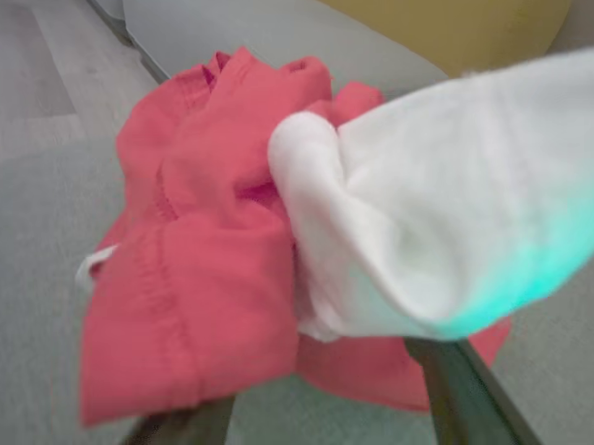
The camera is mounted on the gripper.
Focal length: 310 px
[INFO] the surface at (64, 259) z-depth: 198 millimeters
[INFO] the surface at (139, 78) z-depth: 1212 millimeters
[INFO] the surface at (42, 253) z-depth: 203 millimeters
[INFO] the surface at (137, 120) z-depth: 190 millimeters
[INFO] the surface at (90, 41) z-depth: 1409 millimeters
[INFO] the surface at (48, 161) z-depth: 269 millimeters
